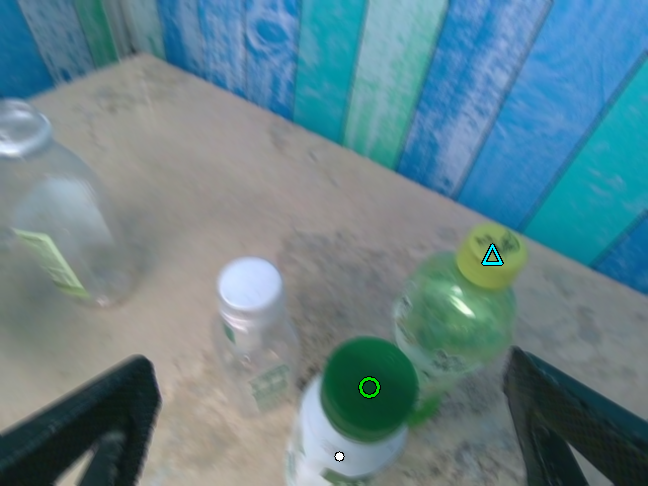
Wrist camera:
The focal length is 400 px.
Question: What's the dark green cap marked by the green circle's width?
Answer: 1.5 inches

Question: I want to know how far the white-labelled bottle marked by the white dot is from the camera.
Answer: 7.0 inches

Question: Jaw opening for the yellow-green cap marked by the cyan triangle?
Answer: 1.1 inches

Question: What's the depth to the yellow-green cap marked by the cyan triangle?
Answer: 7.4 inches

